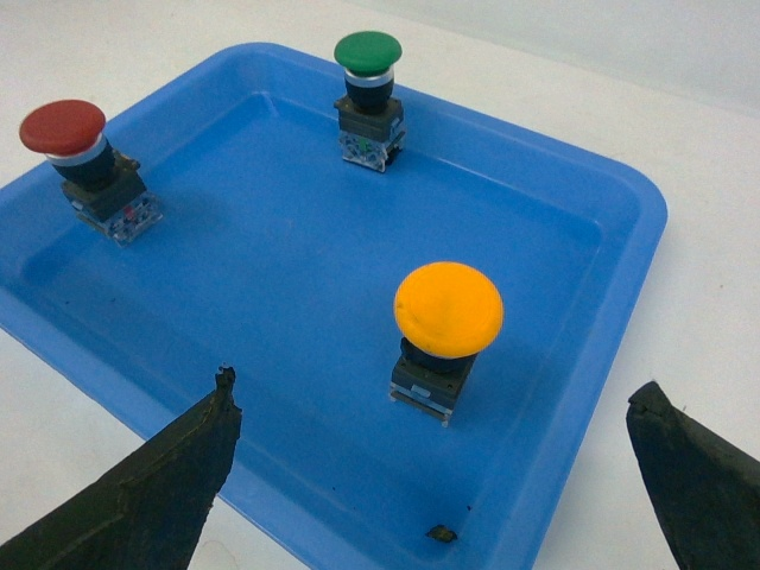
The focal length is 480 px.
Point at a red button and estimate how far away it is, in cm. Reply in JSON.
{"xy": [63, 127], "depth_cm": 22.7}
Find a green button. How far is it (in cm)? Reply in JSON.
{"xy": [367, 50], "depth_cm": 26.3}
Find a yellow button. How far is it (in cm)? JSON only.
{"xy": [449, 308], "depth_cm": 16.4}
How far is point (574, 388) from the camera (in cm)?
19.6
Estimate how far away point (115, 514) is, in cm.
6.5
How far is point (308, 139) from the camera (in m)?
0.34
